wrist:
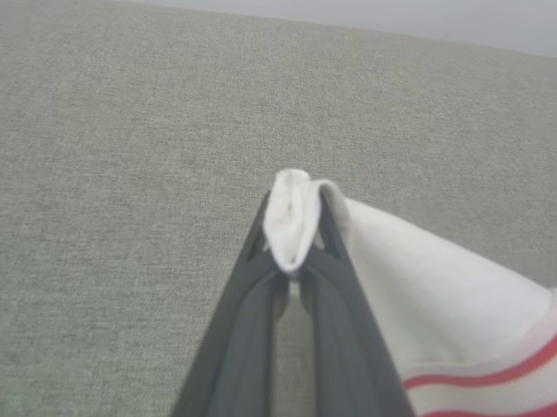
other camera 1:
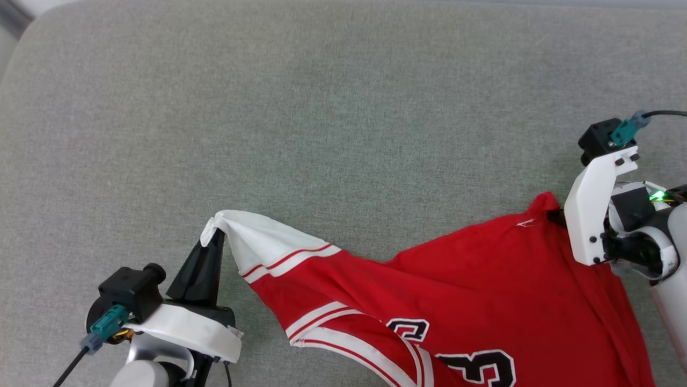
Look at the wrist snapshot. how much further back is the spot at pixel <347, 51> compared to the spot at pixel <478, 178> Approx. 94 mm
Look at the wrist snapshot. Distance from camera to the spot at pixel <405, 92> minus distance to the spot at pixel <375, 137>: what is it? Approx. 42 mm
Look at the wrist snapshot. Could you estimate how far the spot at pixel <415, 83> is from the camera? Approx. 302 mm
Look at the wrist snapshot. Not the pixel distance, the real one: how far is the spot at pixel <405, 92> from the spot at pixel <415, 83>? Approx. 23 mm
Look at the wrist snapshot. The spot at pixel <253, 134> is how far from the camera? Approx. 236 mm
